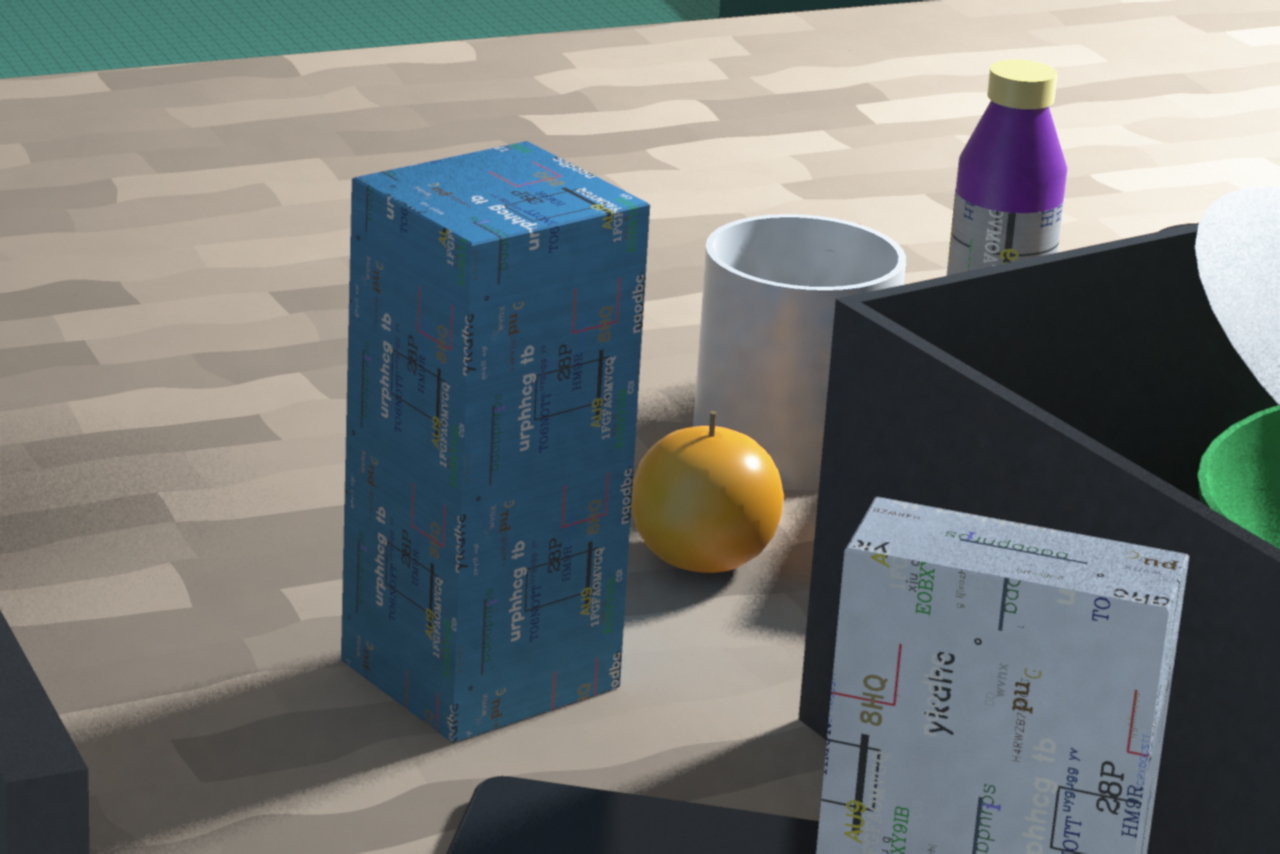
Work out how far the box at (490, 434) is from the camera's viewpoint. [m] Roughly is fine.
1.2 m
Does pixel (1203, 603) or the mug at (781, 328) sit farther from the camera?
The mug at (781, 328)
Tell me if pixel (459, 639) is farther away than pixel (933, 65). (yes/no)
No
